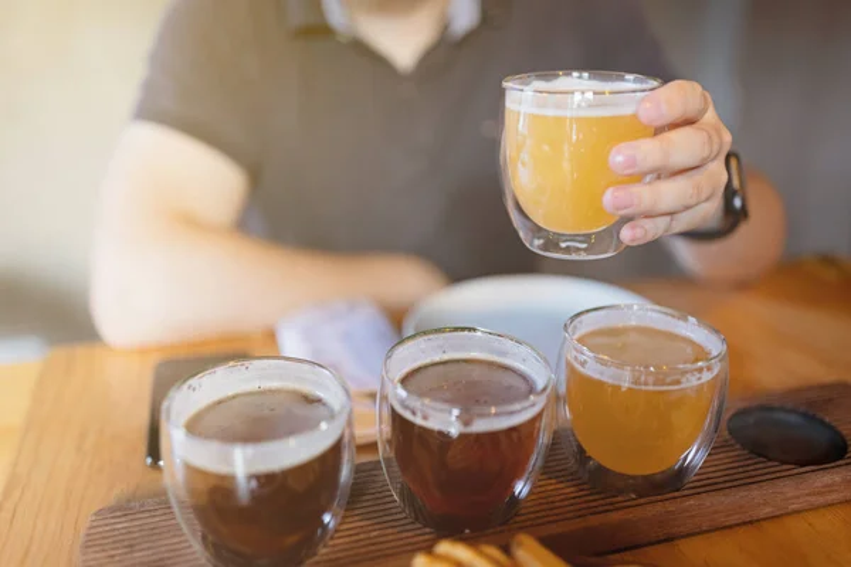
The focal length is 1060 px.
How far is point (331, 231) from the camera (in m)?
1.199
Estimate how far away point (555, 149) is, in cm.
65.2
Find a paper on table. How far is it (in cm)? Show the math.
Position in the image: (341, 340)
Edges: (277, 325), (389, 349)
Span in the image = √((389 - 277)² + (349 - 325)²) = 115 px
Physical span ≈ 8.9 cm
Distance = focal length · physical span / span in the image = 1060 · 8.9 / 115 = 82.0 cm
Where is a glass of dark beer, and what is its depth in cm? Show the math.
Position in the image: (463, 425)
Edges: (453, 532), (473, 329)
Span in the image = √((473 - 453)² + (532 - 329)²) = 204 px
Physical span ≈ 11.3 cm
Distance = focal length · physical span / span in the image = 1060 · 11.3 / 204 = 58.7 cm
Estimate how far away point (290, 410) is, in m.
0.580
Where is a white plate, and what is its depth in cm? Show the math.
Position in the image: (518, 308)
Edges: (404, 319), (646, 299)
Span in the image = √((646 - 404)² + (319 - 299)²) = 243 px
Physical span ≈ 19.6 cm
Distance = focal length · physical span / span in the image = 1060 · 19.6 / 243 = 85.5 cm
